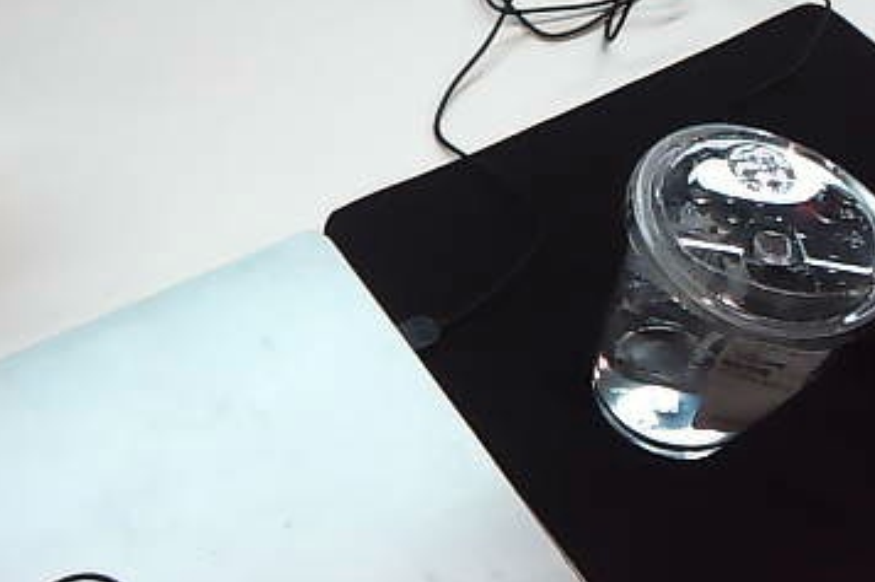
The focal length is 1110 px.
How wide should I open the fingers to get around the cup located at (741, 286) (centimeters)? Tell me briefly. Around 13.0 cm across.
